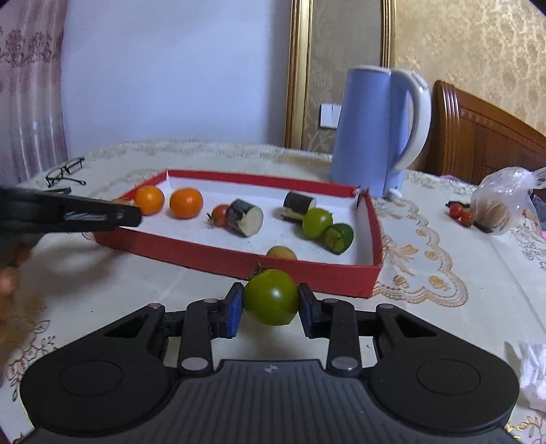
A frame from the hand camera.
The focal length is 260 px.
Which wording, farther from or closer to, turns 'the large green tomato at pixel (270, 295) is ___ the lens than the green round fruit at pixel (317, 219)' into an incorrect statement?
farther from

If the arm was aimed at the blue kettle at pixel (372, 153) but stopped at the large green tomato at pixel (270, 295), on which side of its target did it miss, left or right?
left

To crop the blue kettle at pixel (372, 153) out of this picture while leaving the large green tomato at pixel (270, 295) in, which edge, right or left, should the crop come from?
right

Working up from the photo's lower edge, would the green round fruit at pixel (317, 219) be met sooner than the large green tomato at pixel (270, 295)?
no

Under the rule 'ignore the large green tomato at pixel (270, 295) unless it is the farther of it and the blue kettle at pixel (372, 153) from the lens', is the large green tomato at pixel (270, 295) ignored?
yes

